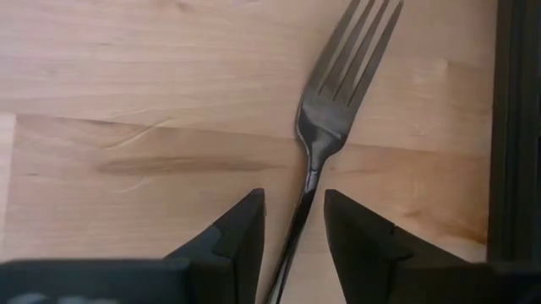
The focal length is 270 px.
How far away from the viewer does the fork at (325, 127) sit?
Its depth is about 11.5 cm.

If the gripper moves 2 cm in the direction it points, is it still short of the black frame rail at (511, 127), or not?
Yes

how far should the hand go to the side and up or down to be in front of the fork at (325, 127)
Move 1.3 cm right and 2.5 cm up to align with the fork at (325, 127).

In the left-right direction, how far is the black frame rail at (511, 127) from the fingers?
10.9 cm right to line up with the black frame rail at (511, 127).

